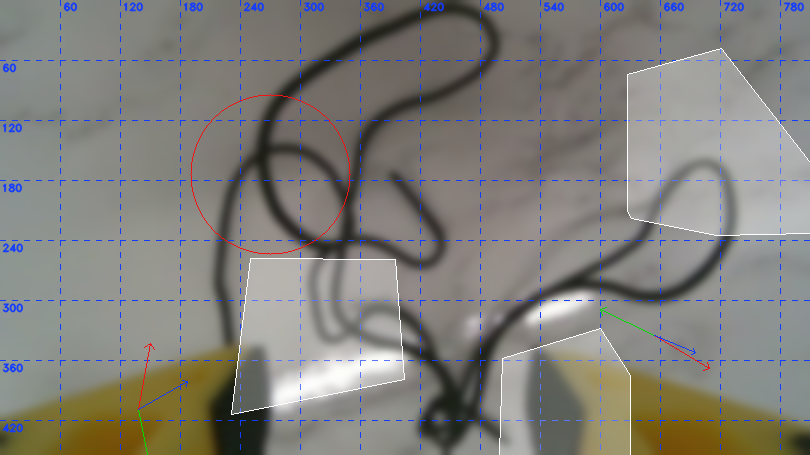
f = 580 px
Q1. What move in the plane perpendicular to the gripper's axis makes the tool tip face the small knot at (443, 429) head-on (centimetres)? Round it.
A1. 1 centimetre right; 5 centimetres down

